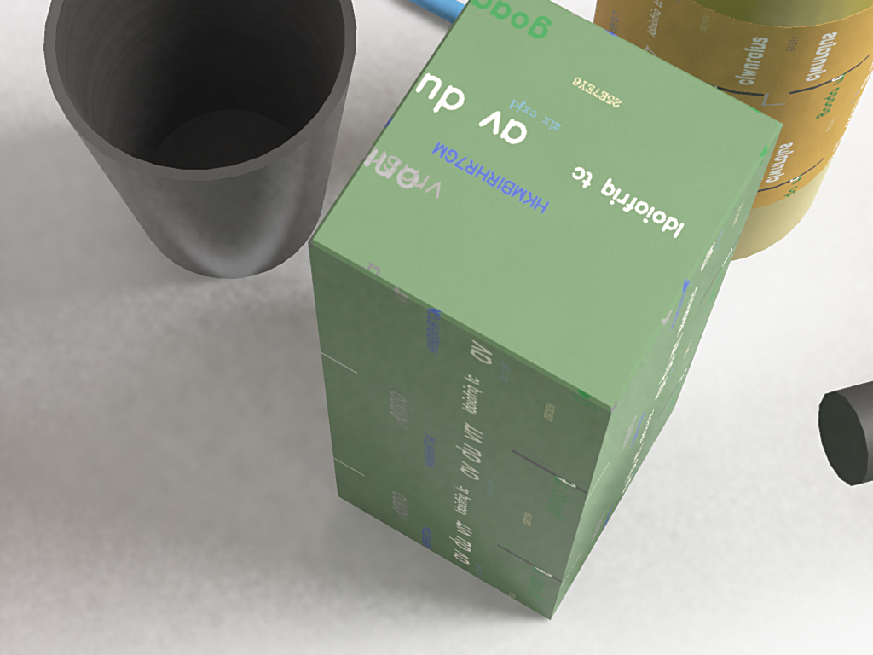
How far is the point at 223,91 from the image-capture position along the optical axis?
642mm

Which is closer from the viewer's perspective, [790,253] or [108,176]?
[108,176]

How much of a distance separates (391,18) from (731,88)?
16.5cm

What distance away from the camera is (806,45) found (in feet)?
1.667

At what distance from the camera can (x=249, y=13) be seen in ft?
1.981

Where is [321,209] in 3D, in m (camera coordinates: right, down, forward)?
(-0.034, -0.035, 0.639)

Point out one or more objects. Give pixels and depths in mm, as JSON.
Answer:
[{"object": "box", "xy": [525, 286], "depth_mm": 428}]

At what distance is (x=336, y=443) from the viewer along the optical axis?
0.562 m

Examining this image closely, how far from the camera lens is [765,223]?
0.617 m

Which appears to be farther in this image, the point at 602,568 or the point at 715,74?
the point at 602,568

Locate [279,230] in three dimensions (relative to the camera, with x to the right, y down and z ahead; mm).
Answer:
(-44, -27, 603)

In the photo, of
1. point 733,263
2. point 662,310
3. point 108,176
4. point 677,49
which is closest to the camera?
point 662,310

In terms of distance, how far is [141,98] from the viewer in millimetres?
621

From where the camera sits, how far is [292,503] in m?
0.614

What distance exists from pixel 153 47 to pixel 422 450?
6.29 inches

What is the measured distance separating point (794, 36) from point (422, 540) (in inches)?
7.26

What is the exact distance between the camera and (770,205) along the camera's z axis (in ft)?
1.985

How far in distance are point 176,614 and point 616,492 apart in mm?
129
